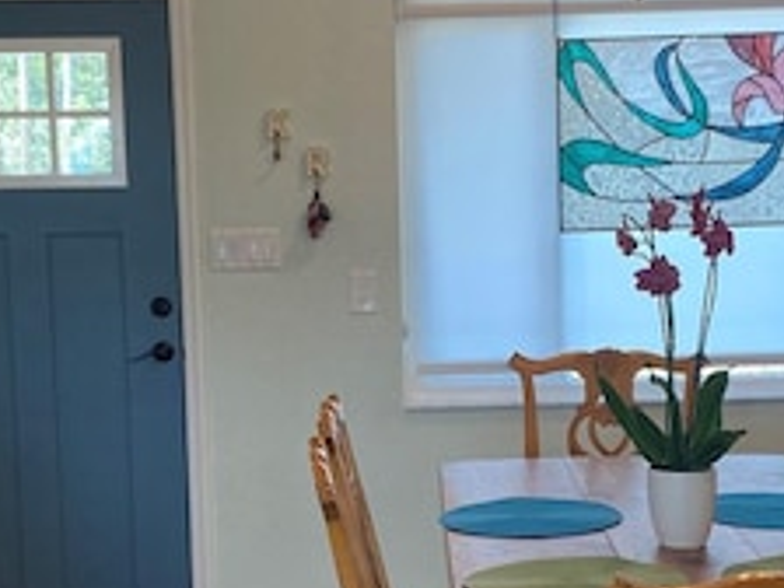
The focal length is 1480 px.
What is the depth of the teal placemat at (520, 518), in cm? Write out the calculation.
Edges: (440, 518), (621, 518)
Actual size ≈ 34.9 cm
Size in the image = 621 - 440 = 181 px
Distance from the camera = focal length · actual size / size in the image = 1480 · 34.9 / 181 = 285.4 cm
